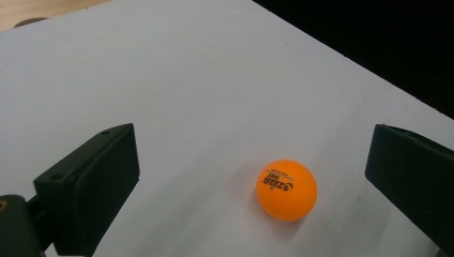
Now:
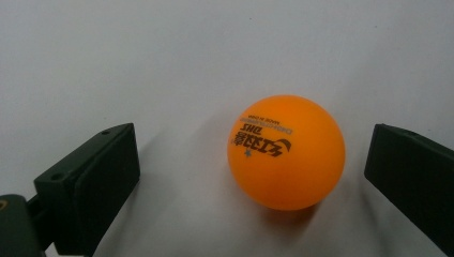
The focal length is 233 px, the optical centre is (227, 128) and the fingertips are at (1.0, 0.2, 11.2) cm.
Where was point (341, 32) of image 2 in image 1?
[318, 118]
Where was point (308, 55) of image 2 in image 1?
[299, 131]
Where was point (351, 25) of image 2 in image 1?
[325, 113]
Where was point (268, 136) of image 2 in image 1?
[282, 181]
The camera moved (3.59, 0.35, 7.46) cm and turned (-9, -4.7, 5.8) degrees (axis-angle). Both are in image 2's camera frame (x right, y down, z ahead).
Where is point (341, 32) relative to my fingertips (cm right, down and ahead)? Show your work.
Match in image 1: (318, 118)
Lens distortion: small
With the camera's turn undone = (318, 118) rotated by (9, 4.7, -5.8) degrees = (340, 69)
Disparity in y = 69 - 32 = 37 px
Pixels from centre = 69 - 128 = -59 px
Depth = (focal length · move down - pixels from centre · move ahead) / disparity = (233 · 0.35 - (-59) · 7.46) / 37 = (81.55 - (-440.14)) / 37 = 521.69 / 37 = 14.1 cm
Right of the camera = (x - centre x) · depth / focal length = (341 - 227) · 14.1 / 233 = 6.9 cm
Down from the camera = (y - centre y) · depth / focal length = (32 - 128) · 14.1 / 233 = -5.8 cm
From the fingertips = (right, down, depth) - fingertips = (6.9, -5.8, 14.1) - (1.0, 0.2, 11.2) = (5.9, -6.0, 2.9) cm
If I closed now, would that point be between the fingertips? no
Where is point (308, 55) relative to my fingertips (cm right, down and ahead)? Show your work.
Match in image 1: (299, 131)
Lens distortion: small
With the camera's turn undone = (299, 131) rotated by (9, 4.7, -5.8) degrees = (320, 85)
Disparity in y = 85 - 55 = 30 px
Pixels from centre = 85 - 128 = -43 px
Depth = (focal length · move down - pixels from centre · move ahead) / disparity = (233 · 0.35 - (-43) · 7.46) / 30 = (81.55 - (-320.78)) / 30 = 402.33 / 30 = 13.4 cm
Right of the camera = (x - centre x) · depth / focal length = (308 - 227) · 13.4 / 233 = 4.7 cm
Down from the camera = (y - centre y) · depth / focal length = (55 - 128) · 13.4 / 233 = -4.2 cm
From the fingertips = (right, down, depth) - fingertips = (4.7, -4.2, 13.4) - (1.0, 0.2, 11.2) = (3.7, -4.4, 2.2) cm
If I closed now, would that point be between the fingertips? no
